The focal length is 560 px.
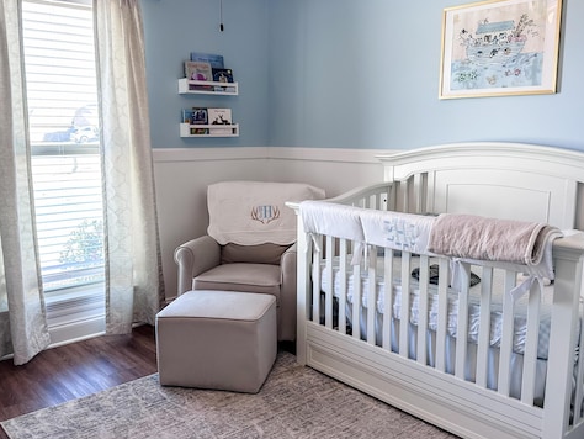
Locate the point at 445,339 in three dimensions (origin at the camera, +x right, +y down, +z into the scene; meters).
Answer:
(0.64, 0.50, 2.32)

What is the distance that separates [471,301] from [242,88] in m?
2.50

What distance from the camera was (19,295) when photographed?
3.02 m

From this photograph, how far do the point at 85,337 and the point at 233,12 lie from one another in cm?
244

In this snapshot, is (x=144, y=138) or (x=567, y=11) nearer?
(x=567, y=11)

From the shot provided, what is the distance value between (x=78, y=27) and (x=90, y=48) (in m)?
0.13

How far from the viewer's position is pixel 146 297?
3639mm

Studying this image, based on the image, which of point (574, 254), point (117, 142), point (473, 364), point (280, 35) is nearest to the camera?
point (574, 254)

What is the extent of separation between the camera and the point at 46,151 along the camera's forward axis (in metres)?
3.22

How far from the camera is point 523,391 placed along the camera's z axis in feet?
6.82

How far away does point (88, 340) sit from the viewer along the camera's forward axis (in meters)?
3.46

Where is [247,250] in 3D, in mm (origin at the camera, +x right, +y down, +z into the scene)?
(-289, 201, 3572)

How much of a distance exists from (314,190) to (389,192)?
547 millimetres

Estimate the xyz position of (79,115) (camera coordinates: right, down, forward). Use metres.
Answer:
(-1.28, -0.63, 3.32)

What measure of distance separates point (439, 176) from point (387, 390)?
1.19 metres

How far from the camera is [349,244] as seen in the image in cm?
325

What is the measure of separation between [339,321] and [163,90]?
76.7 inches

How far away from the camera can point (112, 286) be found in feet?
11.3

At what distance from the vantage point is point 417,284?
2486 mm

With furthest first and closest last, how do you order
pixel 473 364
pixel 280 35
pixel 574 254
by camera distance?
pixel 280 35 → pixel 473 364 → pixel 574 254

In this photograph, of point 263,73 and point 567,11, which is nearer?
point 567,11

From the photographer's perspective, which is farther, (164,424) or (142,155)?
(142,155)

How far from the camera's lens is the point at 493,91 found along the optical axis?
2.87 m
